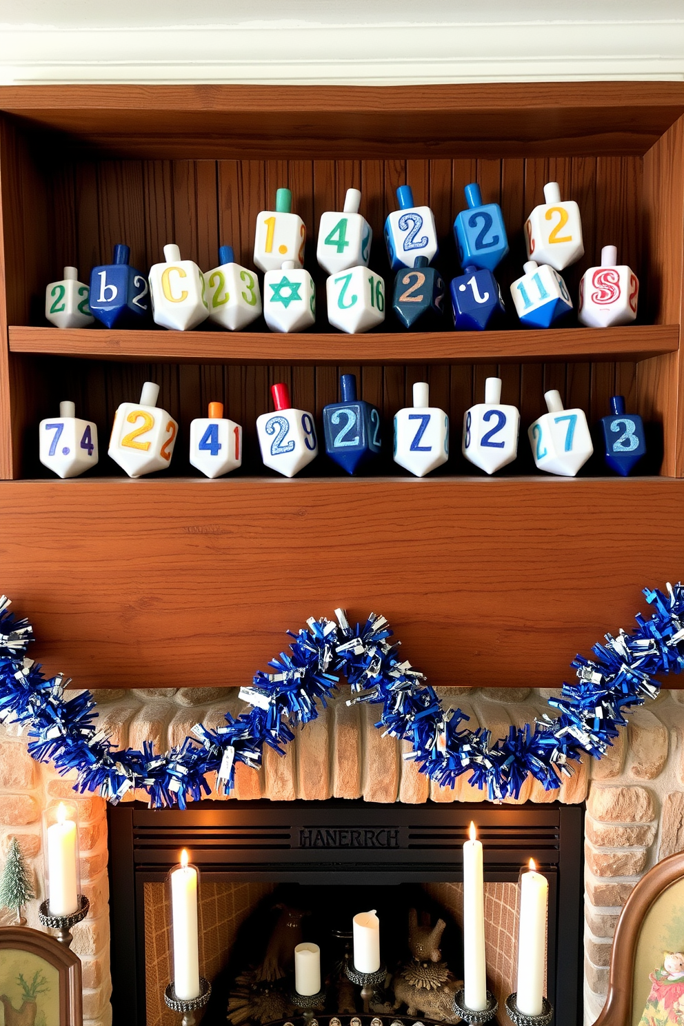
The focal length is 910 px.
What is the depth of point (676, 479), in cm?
134.8
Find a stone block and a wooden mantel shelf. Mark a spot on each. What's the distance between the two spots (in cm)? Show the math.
Stone block: pixel (620, 805), depth ≈ 144.2 cm
Wooden mantel shelf: pixel (353, 345), depth ≈ 133.5 cm
Offset in the image plane ≈ 82.6 cm
Depth offset = 144.2 - 133.5 = 10.7 cm
Total distance = √(offset in the image plane² + depth offset²) = √(82.6² + 10.7²) = 83.3 cm
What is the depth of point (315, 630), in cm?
131.7
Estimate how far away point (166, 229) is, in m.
1.480
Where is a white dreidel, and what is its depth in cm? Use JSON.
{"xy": [491, 430], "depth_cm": 137.1}
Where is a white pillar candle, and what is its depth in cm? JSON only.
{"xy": [474, 927], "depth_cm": 123.7}
